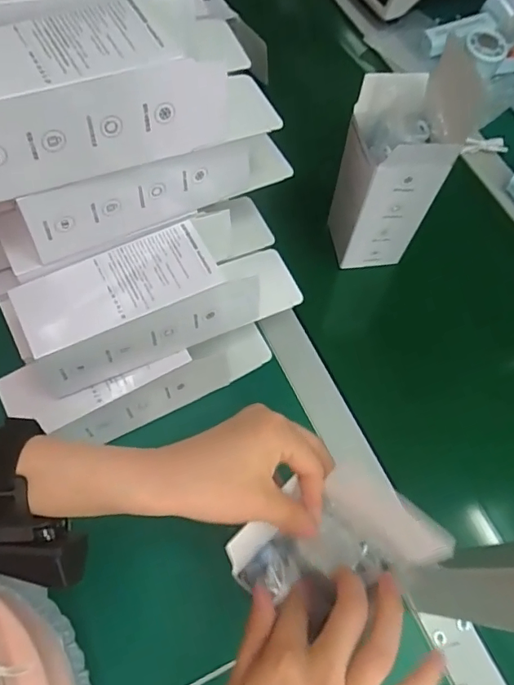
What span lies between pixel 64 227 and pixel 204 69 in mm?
156

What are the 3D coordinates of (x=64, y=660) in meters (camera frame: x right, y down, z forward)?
(-0.128, 0.212, 0.347)

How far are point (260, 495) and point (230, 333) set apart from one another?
231 millimetres

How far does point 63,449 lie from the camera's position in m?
0.301

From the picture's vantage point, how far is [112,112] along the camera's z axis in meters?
0.351

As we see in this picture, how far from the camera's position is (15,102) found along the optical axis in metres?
0.314

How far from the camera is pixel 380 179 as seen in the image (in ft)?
1.575

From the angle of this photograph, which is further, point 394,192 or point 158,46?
point 394,192

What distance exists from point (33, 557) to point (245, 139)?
340 millimetres

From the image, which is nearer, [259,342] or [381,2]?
[259,342]

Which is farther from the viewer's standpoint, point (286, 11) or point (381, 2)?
point (286, 11)

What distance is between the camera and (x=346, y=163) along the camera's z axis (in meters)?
0.546

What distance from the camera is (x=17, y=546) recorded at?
314 mm

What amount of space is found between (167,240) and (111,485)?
23.3cm

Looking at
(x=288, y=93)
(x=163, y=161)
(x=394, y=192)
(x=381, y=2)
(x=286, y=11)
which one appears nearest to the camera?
(x=163, y=161)

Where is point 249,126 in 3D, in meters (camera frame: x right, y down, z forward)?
(-0.006, -0.172, 0.415)

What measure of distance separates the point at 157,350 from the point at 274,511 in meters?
0.210

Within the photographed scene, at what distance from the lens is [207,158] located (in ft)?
1.404

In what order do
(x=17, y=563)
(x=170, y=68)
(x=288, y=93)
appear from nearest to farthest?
(x=17, y=563), (x=170, y=68), (x=288, y=93)

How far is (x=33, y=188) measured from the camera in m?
0.361

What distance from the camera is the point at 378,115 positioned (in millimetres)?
497

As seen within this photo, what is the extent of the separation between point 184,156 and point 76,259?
0.124 meters

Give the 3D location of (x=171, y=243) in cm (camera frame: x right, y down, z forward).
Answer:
(-7.3, -8.5, 44.8)
